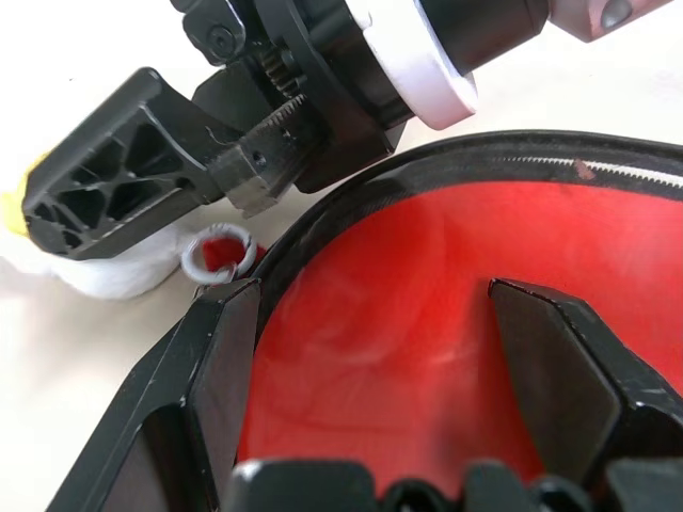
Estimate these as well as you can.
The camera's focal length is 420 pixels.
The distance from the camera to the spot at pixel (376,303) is 111 mm.
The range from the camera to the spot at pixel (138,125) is 84 mm.
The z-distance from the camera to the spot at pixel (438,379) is 99 mm.
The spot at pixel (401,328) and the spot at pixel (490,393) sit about 25 mm from each other.
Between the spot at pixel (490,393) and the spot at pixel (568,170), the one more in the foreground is the spot at pixel (490,393).
